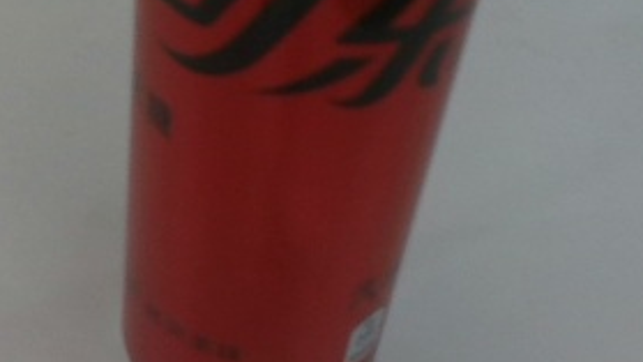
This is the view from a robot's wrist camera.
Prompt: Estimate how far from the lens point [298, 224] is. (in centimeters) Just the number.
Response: 17.6

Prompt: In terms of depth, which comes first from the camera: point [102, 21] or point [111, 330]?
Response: point [111, 330]

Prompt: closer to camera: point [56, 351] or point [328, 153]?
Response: point [328, 153]

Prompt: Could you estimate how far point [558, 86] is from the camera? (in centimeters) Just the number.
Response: 33.9

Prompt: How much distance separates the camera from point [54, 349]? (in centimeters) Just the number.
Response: 23.6

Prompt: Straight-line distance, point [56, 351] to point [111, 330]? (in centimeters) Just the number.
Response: 1.3

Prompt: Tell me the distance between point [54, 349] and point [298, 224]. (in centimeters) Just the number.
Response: 8.8

